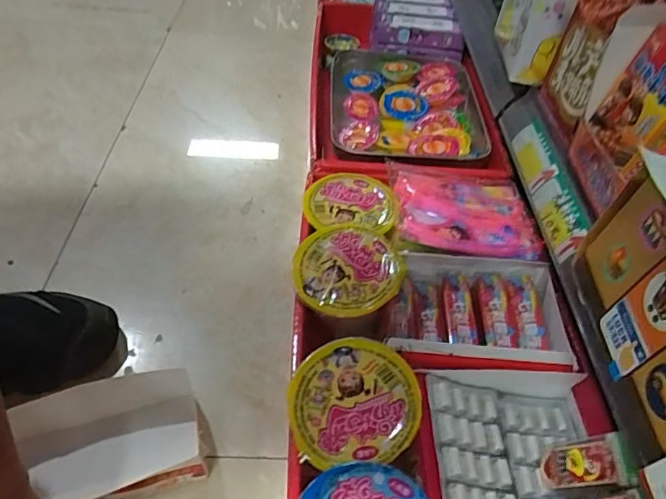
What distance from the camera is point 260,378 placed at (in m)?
0.491

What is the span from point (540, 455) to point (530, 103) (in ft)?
1.156

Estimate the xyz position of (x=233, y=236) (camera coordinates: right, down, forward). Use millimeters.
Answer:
(-122, -15, 620)

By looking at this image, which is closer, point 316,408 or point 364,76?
point 316,408

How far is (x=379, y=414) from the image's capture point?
352 millimetres

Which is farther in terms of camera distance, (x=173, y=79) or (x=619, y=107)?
(x=173, y=79)

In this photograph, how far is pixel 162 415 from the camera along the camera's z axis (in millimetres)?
456

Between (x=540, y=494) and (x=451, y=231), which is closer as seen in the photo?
(x=540, y=494)

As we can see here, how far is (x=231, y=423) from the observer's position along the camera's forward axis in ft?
1.502

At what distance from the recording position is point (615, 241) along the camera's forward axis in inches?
12.08

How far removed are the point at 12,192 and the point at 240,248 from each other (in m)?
0.321

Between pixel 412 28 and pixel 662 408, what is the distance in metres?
0.649

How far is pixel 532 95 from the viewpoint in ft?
1.752

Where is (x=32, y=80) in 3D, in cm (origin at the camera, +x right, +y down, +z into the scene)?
(-50.3, -28.3, 84.7)

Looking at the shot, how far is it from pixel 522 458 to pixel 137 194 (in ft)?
1.765

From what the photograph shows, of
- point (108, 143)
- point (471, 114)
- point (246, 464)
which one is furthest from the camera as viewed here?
point (108, 143)

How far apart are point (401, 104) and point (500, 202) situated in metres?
0.238

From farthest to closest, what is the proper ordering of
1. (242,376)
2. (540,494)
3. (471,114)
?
(471,114) → (242,376) → (540,494)

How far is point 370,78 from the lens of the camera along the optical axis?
2.434ft

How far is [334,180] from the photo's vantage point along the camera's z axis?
525 mm

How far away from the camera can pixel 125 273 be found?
0.573 m

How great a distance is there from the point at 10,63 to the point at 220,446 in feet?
2.685

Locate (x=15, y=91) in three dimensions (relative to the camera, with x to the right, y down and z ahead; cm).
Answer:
(-50.8, -25.2, 81.0)
